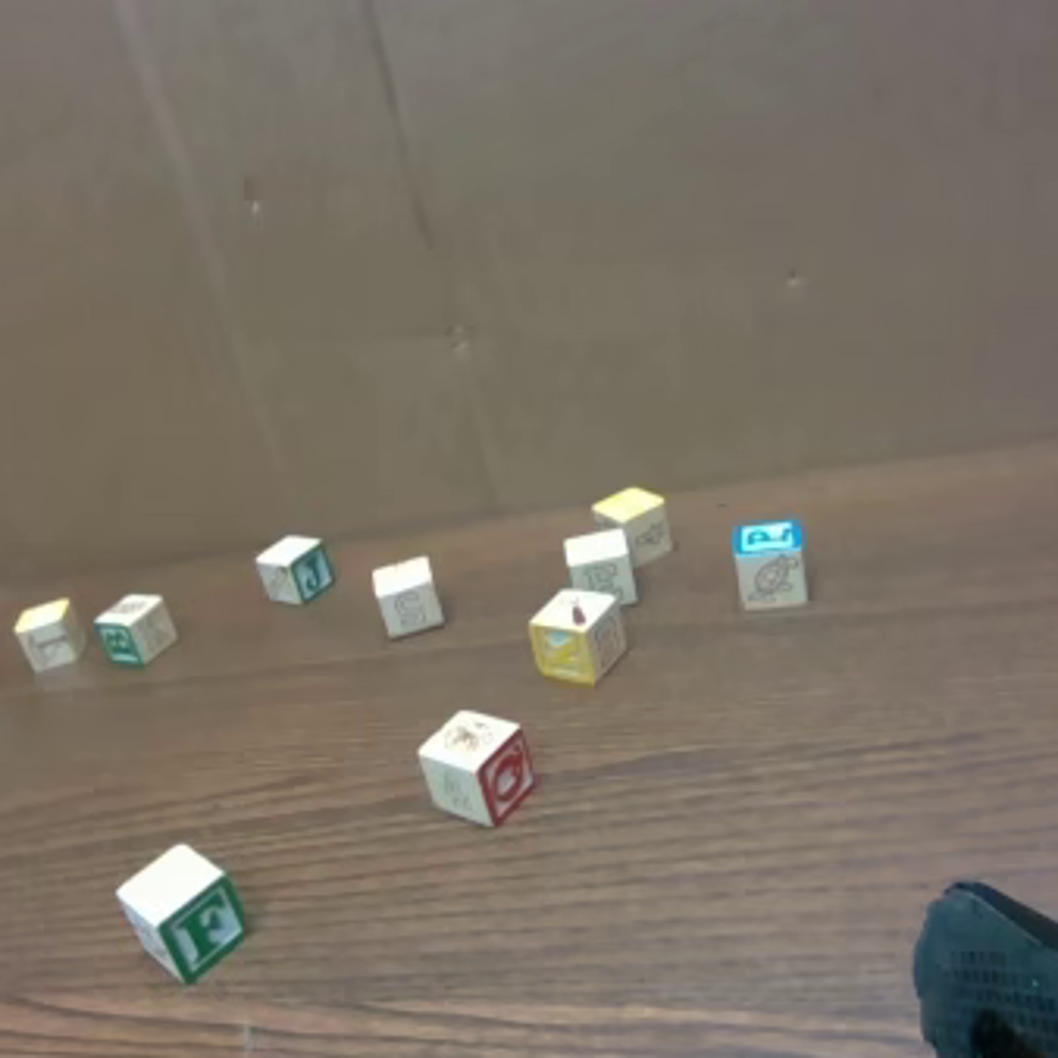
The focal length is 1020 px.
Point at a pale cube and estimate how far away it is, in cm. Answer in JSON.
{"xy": [183, 906], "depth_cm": 34.7}
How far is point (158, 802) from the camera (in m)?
0.460
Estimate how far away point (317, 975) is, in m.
0.344
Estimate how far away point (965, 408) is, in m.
0.553
